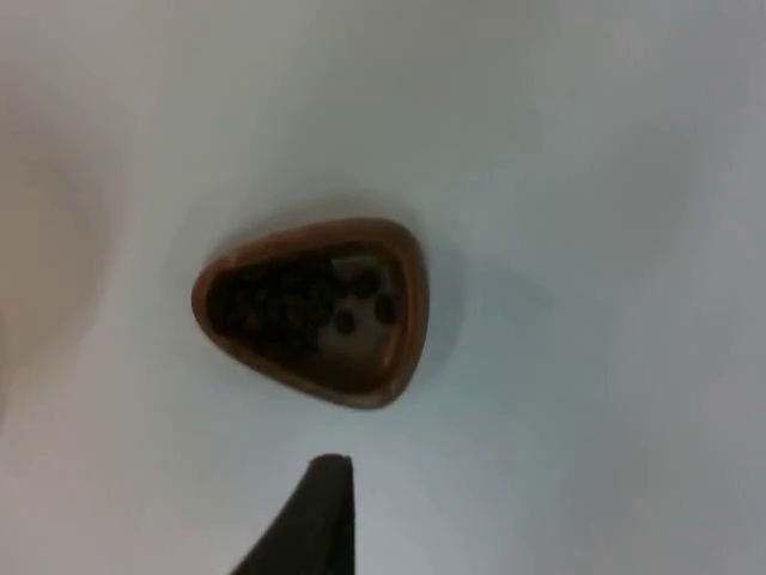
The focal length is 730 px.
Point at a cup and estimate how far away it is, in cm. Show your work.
Pixel: (317, 312)
Edges: (193, 313), (427, 313)
Size in the image = 427 − 193 = 234 px
Real size ≈ 9.6 cm
Depth = focal length × real size ÷ size in the image = 730 × 9.6 ÷ 234 = 29.9 cm
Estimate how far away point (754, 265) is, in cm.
31.2
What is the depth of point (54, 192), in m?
0.31
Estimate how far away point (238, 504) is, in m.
0.32
